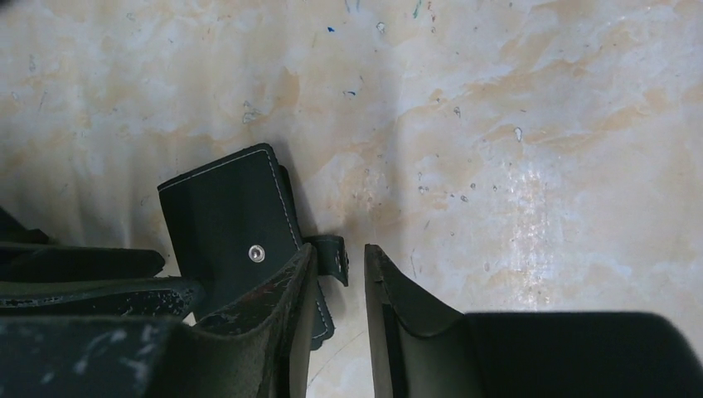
[request] Along the viewing direction, how far away is the point at x=425, y=268 (inches)? A rough figure will do.
[reply] 7 in
[request] From the camera's point of view, which is nearer: the point at x=74, y=292 or the point at x=619, y=224?
[reply] the point at x=74, y=292
[request] Less than 2.8 in from the camera: is that where the point at x=618, y=85 is?
[reply] no
[request] Say the depth of the point at x=581, y=129. (in inches) A rough figure will do.
[reply] 6 in
[request] How far off is the point at x=406, y=25 from whoever took this picture (inches)? A rough figure will do.
[reply] 7 in
